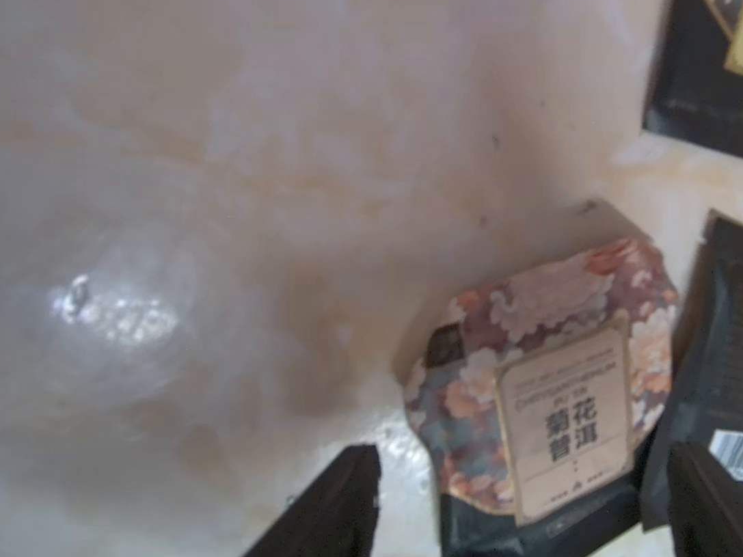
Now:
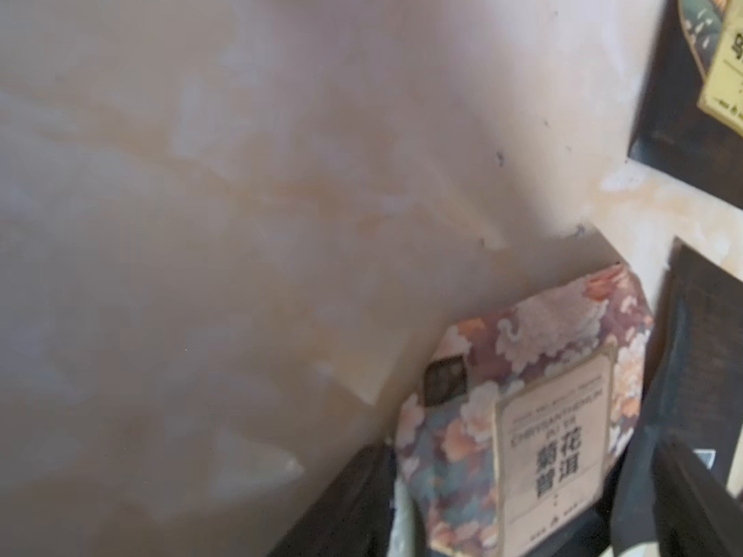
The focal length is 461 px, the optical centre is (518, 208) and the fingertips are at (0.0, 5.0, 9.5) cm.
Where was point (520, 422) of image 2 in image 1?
[523, 388]
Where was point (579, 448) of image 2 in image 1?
[595, 418]
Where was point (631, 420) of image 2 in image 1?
[659, 396]
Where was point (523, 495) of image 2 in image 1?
[536, 457]
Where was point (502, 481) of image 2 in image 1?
[510, 441]
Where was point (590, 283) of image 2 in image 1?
[592, 257]
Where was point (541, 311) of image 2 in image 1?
[537, 285]
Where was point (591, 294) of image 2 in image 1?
[594, 269]
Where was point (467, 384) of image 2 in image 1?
[464, 350]
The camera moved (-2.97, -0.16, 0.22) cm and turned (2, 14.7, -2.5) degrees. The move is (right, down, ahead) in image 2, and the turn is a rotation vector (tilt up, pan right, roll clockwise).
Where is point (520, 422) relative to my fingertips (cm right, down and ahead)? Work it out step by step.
Same point in image 1: (523, 388)
Lens distortion: small
With the camera's turn undone = (523, 388) rotated by (-2, -14.7, 2.5) degrees = (393, 411)
Parallax in x = 393 - 520 = -127 px
Pixels from centre = 393 - 518 = -125 px
Depth = (focal length * move right - pixels from centre * move ahead) / parallax = (461 * (-2.97) - (-125) * 0.22) / (-127) = (-1369.17 - (-27.5)) / (-127) = -1341.67 / (-127) = 10.6 cm
Right of the camera ≈ 0.1 cm
Down from the camera ≈ 4.6 cm
Offset = (right, down, depth) - fingertips = (0.1, 4.6, 10.6) - (0.0, 5.0, 9.5) = (0.1, -0.4, 1.1) cm
Would the fingertips close on that exact spot? maybe
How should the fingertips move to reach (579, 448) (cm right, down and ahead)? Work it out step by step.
Same point in image 1: (595, 418)
Lens distortion: small
With the camera's turn undone = (595, 418) rotated by (-2, -14.7, 2.5) degrees = (467, 437)
Parallax in x = 467 - 579 = -112 px
Pixels from centre = 467 - 518 = -51 px
Depth = (focal length * move right - pixels from centre * move ahead) / parallax = (461 * (-2.97) - (-51) * 0.22) / (-112) = (-1369.17 - (-11.22)) / (-112) = -1357.95 / (-112) = 12.1 cm
Right of the camera ≈ 1.6 cm
Down from the camera ≈ 5.9 cm
Offset = (right, down, depth) - fingertips = (1.6, 5.9, 12.1) - (0.0, 5.0, 9.5) = (1.6, 0.9, 2.6) cm
Would the fingertips close on that exact spot? no
